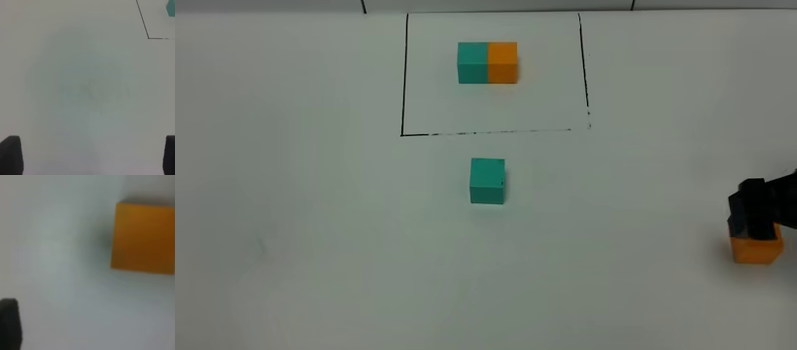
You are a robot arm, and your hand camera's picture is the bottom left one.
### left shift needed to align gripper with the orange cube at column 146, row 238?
No.

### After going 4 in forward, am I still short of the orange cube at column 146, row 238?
No.

